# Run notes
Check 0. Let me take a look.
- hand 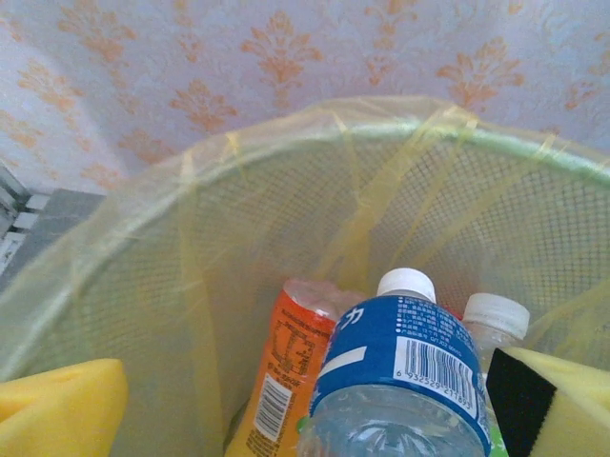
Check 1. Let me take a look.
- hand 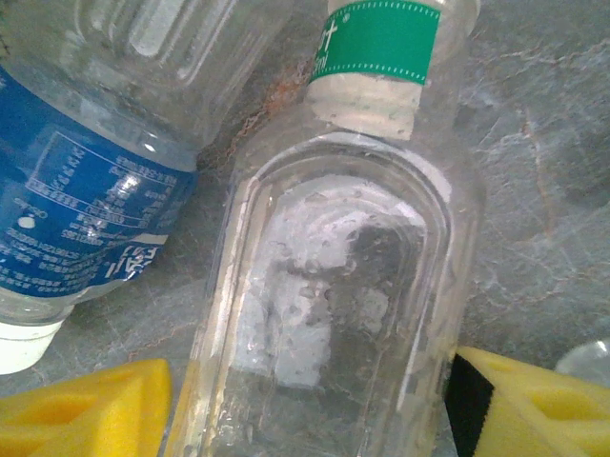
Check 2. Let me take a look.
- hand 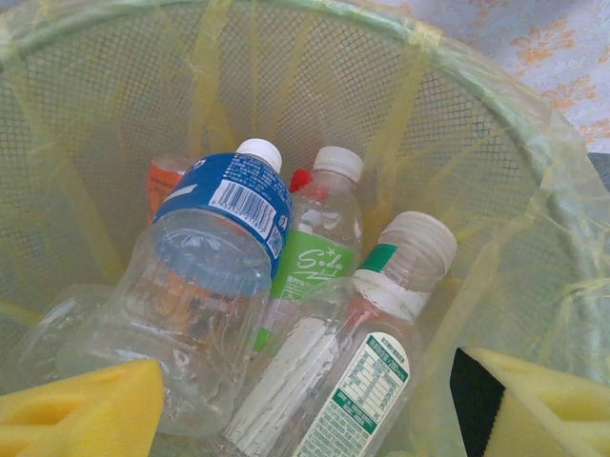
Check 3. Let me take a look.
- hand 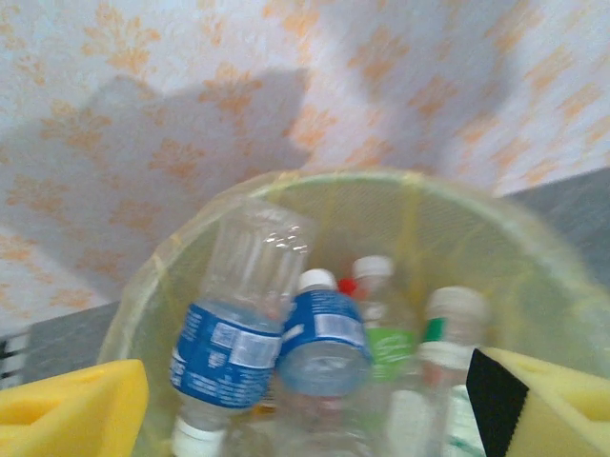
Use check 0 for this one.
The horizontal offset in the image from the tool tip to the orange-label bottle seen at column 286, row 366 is 10 mm to the left.
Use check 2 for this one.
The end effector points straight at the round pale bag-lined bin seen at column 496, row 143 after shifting 83 mm to the right and 35 mm up.
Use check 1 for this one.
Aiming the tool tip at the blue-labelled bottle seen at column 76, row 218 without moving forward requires 57 mm to the left and 35 mm up.
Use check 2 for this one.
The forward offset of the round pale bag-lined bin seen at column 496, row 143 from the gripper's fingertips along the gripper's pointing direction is 96 mm.
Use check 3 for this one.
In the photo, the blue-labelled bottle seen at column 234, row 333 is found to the left of the gripper.
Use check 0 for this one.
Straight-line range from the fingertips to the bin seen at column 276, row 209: 85 mm.
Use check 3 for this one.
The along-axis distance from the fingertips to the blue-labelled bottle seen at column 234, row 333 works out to 94 mm.
